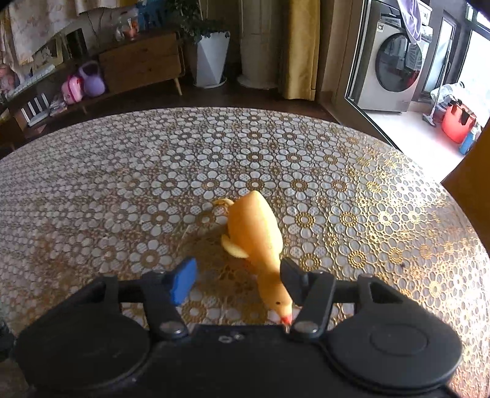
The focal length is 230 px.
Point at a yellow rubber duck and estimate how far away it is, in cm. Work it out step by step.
Position in the image: (254, 236)
Edges: (240, 197), (269, 310)
Apparent size = sqrt((269 - 240)^2 + (310 - 197)^2) = 117 px
Actual size ≈ 9.5 cm
Depth = focal length * actual size / apparent size = 230 * 9.5 / 117 = 18.7 cm
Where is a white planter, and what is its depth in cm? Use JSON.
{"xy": [208, 58], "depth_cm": 118.2}
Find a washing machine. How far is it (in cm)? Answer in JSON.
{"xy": [394, 61], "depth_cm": 99.0}
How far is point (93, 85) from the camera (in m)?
1.077
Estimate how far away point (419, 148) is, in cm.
115.6
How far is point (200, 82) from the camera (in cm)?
134.0
